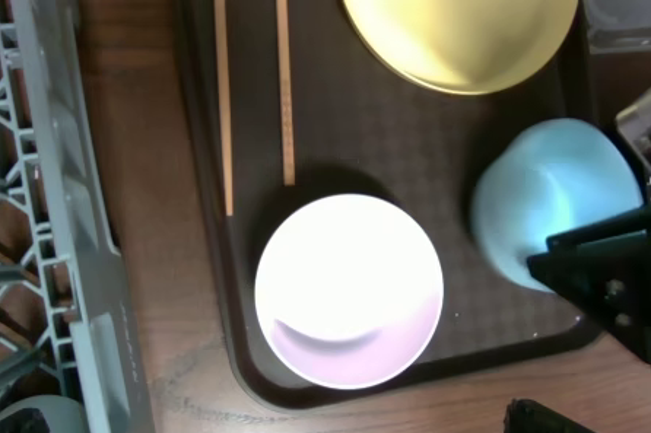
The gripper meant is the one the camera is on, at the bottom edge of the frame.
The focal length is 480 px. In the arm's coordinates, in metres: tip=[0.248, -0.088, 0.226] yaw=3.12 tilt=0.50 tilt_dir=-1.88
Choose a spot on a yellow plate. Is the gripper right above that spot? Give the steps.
Yellow plate: at (464, 45)
Where the gripper would land: (214, 319)
Gap right in the image: about 0.181 m
Gap up in the image: about 0.203 m
Image right, in the arm's axes = (cos(yaw), sin(yaw)) = (cos(3.12), sin(3.12)) = (-1.000, 0.022)
Image up, in the arm's axes = (-sin(yaw), cos(yaw)) = (-0.022, -1.000)
Move = gap right * image right + gap up * image up = 0.181 * (-1.000, 0.022) + 0.203 * (-0.022, -1.000) = (-0.185, -0.199) m
Goal = tip + move = (0.248, -0.088) + (-0.185, -0.199) = (0.063, -0.287) m
Distance to move = sqrt((-0.185)^2 + (-0.199)^2) = 0.272 m
Lined up (within 0.02 m)? 0.272 >= 0.02, so no
